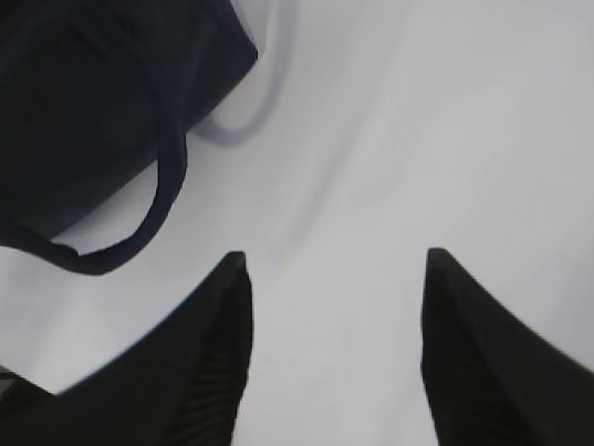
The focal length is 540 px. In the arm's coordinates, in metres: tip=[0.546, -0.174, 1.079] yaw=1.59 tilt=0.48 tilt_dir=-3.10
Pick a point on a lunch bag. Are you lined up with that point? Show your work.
Lunch bag: pixel (82, 72)
Where the gripper would land: (332, 224)
Error right in the image ≈ -0.124 m
Error up in the image ≈ 0.084 m
Image right, in the arm's axes = (cos(yaw), sin(yaw)) = (cos(1.59), sin(1.59)) = (-0.019, 1.000)
Image up, in the arm's axes = (-sin(yaw), cos(yaw)) = (-1.000, -0.019)
Move = error right × image right + error up × image up = -0.124 × (-0.019, 1.000) + 0.084 × (-1.000, -0.019) = (-0.082, -0.126) m
New position = tip + move = (0.546, -0.174) + (-0.082, -0.126) = (0.464, -0.300) m
Distance to move = √((-0.082)² + (-0.126)²) = 0.150 m
Lined up (within 0.02 m)? 0.150 ≥ 0.02, so no
